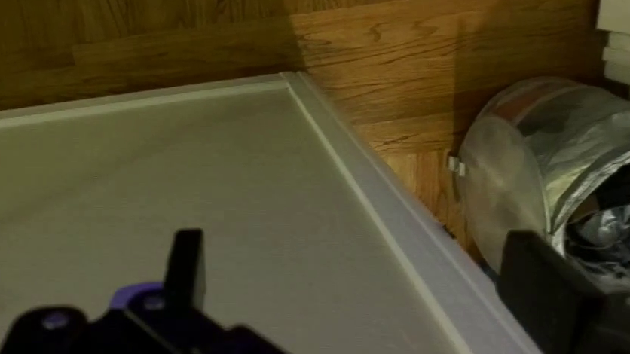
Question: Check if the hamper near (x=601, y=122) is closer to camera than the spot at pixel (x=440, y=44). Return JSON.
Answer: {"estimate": true}

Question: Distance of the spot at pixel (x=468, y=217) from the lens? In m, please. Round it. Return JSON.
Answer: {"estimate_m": 1.6}

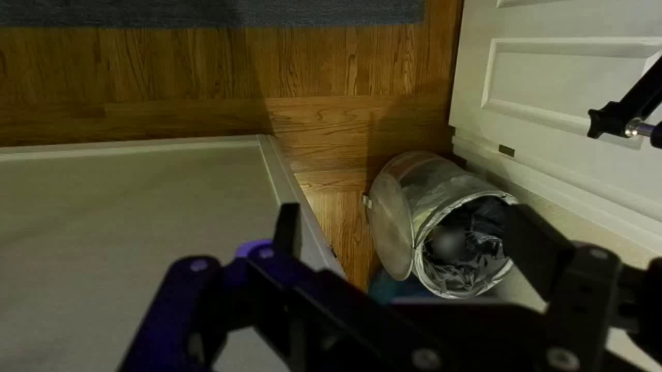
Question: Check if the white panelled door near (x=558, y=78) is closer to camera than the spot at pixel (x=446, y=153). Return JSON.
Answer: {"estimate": true}

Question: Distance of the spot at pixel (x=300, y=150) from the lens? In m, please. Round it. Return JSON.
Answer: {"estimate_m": 1.6}

